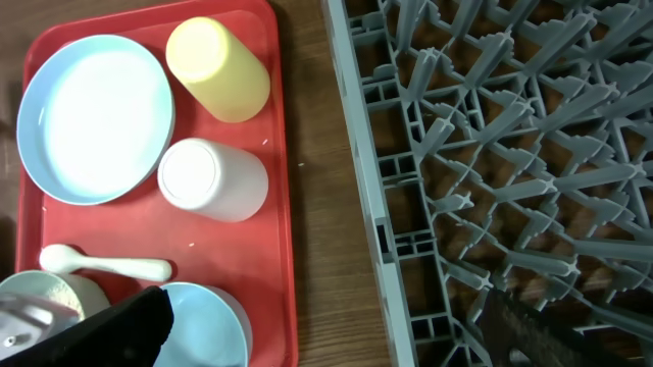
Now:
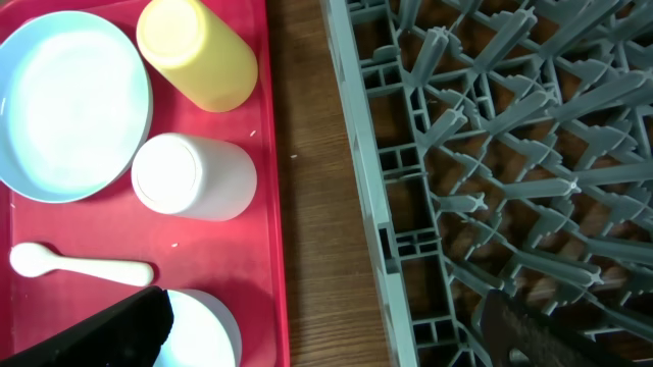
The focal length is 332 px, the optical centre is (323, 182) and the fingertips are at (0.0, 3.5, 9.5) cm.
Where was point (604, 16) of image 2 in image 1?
[577, 36]
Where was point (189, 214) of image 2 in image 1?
[207, 214]
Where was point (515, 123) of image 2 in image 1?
[502, 133]
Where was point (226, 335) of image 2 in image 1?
[241, 330]
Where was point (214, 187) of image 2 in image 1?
[230, 189]
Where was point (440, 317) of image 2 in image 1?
[436, 314]
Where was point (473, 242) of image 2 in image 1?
[467, 242]
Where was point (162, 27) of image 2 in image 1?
[189, 46]
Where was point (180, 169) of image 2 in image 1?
[202, 170]
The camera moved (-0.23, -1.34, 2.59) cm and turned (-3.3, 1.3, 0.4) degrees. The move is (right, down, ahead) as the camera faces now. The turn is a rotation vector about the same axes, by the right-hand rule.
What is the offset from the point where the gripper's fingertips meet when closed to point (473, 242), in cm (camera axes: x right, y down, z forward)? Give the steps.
Same point in image 1: (467, 242)
Lens distortion: small
Corrected for the turn = (467, 242) rotated by (3.3, -1.3, -0.4) degrees = (457, 221)
Parallax in y = 221 - 242 = -21 px
Pixels from centre = 221 - 182 = 39 px
Depth = (focal length · move down - pixels from centre · move ahead) / parallax = (332 · (-1.34) - 39 · 2.59) / (-21) = (-444.88 - 101.01) / (-21) = -545.89 / (-21) = 26.0 cm
Right of the camera ≈ 11.9 cm
Down from the camera ≈ 4.7 cm
From the fingertips = (right, down, depth) - fingertips = (11.9, 4.7, 26.0) - (0.0, 3.5, 9.5) = (11.9, 1.2, 16.5) cm
Would closing now pinch that exact spot? no
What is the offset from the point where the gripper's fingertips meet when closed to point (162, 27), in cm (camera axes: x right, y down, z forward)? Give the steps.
Same point in image 1: (189, 46)
Lens distortion: small
Corrected for the turn = (189, 46) rotated by (3.3, -1.3, -0.4) degrees = (175, 23)
Parallax in x = 175 - 162 = 13 px
Pixels from centre = 175 - 323 = -148 px
Depth = (focal length · move right - pixels from centre · move ahead) / parallax = (332 · (-0.23) - (-148) · 2.59) / 13 = (-76.36 - (-383.32)) / 13 = 306.96 / 13 = 23.6 cm
Right of the camera ≈ -11.6 cm
Down from the camera ≈ -11.2 cm
From the fingertips = (right, down, depth) - fingertips = (-11.6, -11.2, 23.6) - (0.0, 3.5, 9.5) = (-11.6, -14.7, 14.1) cm
Would closing now pinch that exact spot? no
